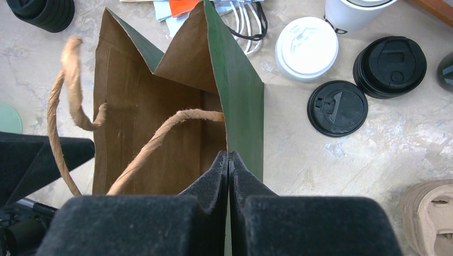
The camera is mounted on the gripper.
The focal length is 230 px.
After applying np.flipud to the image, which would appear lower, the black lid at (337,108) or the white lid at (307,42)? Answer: The white lid.
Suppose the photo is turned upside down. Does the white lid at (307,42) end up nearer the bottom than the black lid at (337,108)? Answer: Yes.
